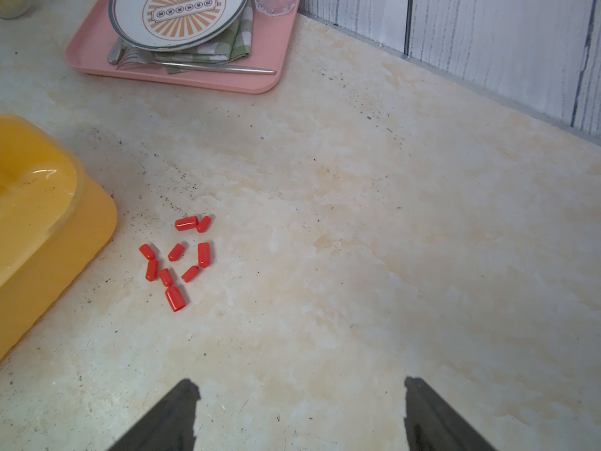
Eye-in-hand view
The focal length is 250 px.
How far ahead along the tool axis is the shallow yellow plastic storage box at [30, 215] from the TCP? 0.195 m.
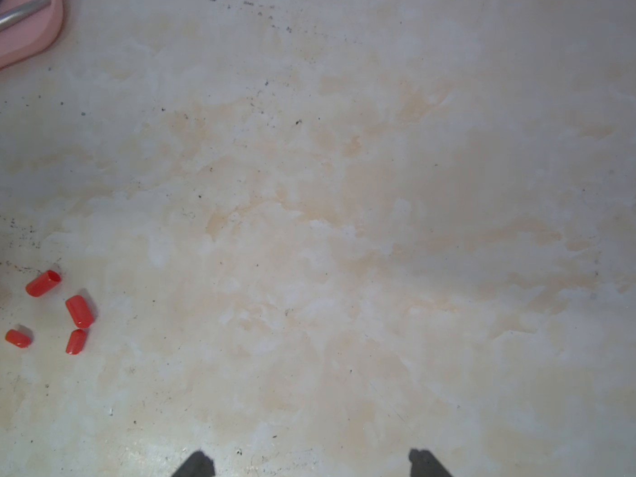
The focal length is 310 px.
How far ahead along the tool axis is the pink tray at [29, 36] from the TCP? 0.253 m.
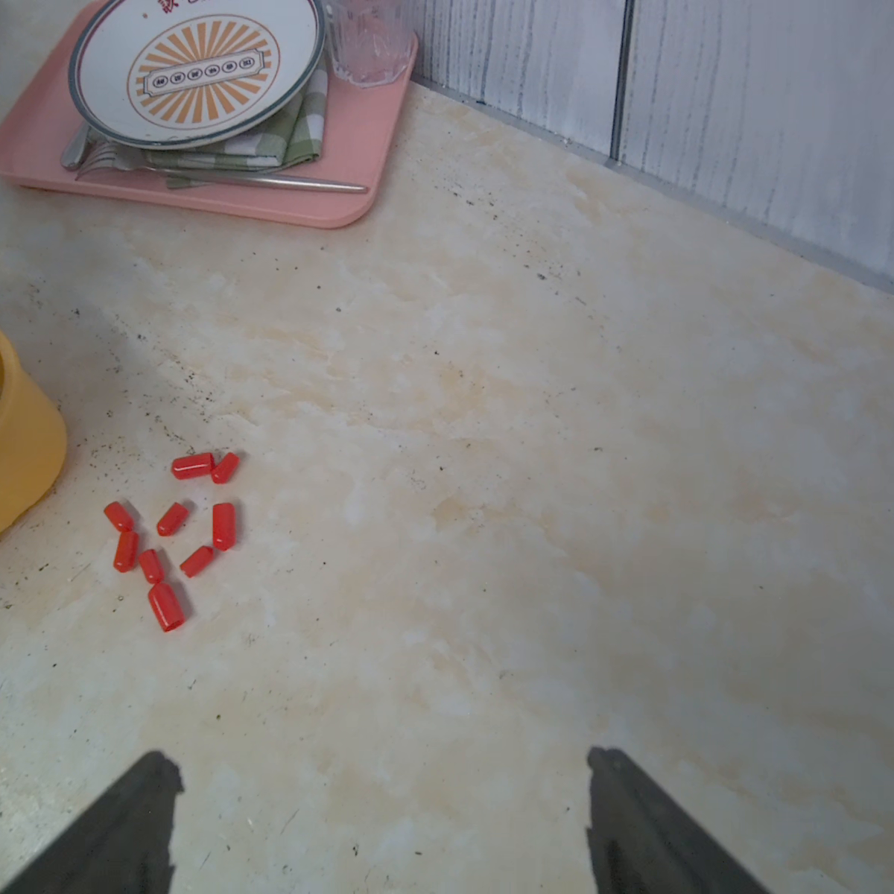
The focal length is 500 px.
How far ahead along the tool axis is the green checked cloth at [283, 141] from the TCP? 0.362 m.
